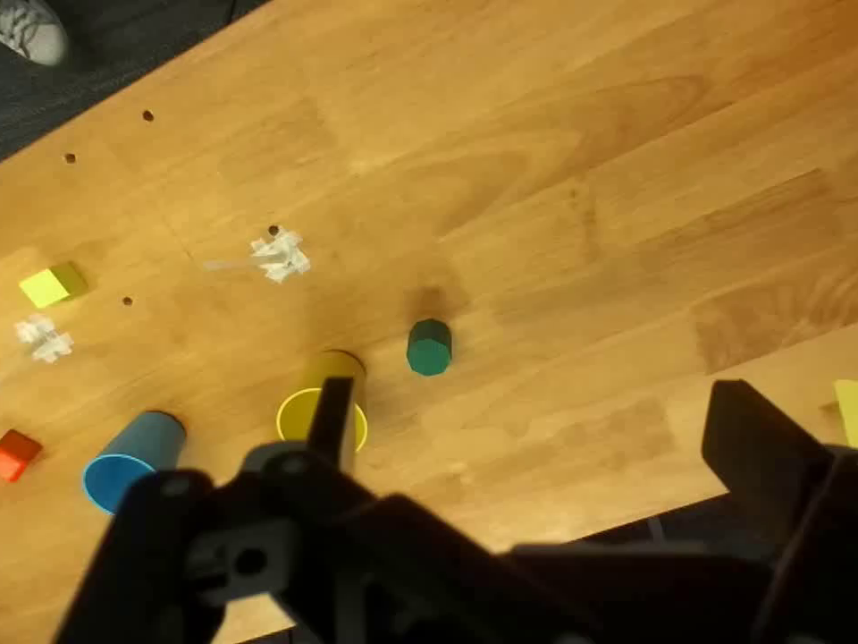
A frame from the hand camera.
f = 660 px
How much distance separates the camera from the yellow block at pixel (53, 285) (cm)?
56.8 centimetres from the camera.
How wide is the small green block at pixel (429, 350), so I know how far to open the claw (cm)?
3.9 centimetres wide.
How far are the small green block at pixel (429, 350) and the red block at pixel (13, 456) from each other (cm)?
roughly 44.4 centimetres
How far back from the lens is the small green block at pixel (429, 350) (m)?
Roughly 0.563 metres from the viewpoint.
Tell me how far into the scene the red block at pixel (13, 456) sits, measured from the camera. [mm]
It's about 665 millimetres away.
